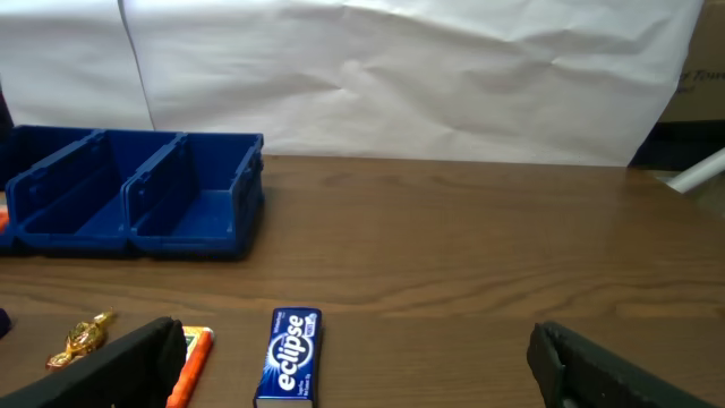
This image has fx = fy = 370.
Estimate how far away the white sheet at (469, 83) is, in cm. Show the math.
Real size ≈ 80.2 cm
Edges: (144, 83), (677, 83)
Size in the image = 677 − 144 = 533 px
Depth = focal length × real size / size in the image = 370 × 80.2 / 533 = 55.7 cm
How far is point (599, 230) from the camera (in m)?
0.47
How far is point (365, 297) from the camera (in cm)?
34.2
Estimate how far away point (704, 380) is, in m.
0.28
